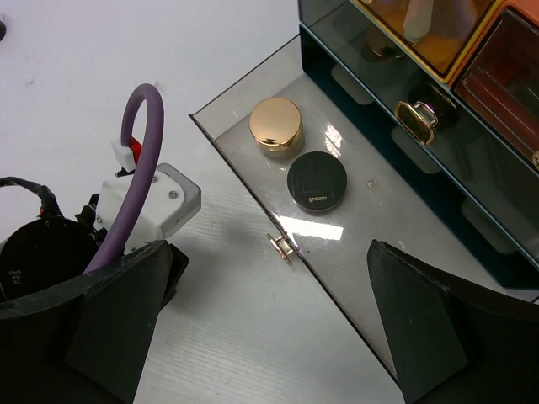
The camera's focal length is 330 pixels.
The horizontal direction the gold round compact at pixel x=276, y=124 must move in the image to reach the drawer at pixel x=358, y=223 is right.
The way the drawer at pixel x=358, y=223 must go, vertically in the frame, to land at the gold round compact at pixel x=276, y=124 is up.
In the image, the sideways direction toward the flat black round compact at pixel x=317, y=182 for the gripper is right.
